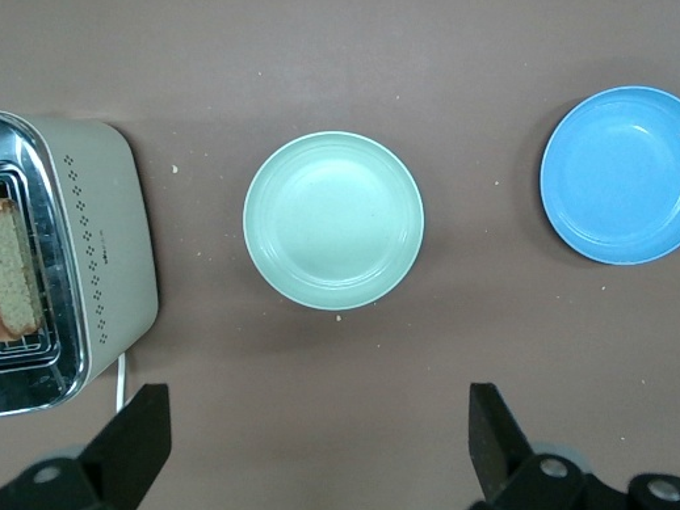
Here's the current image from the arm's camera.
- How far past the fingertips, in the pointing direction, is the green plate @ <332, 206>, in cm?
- 42 cm
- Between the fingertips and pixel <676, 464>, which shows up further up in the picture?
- the fingertips
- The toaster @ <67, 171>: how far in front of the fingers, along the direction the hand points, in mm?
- 267 mm
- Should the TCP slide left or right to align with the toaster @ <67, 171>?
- left
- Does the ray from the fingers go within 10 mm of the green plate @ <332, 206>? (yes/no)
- no
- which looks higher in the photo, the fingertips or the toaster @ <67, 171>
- the toaster @ <67, 171>
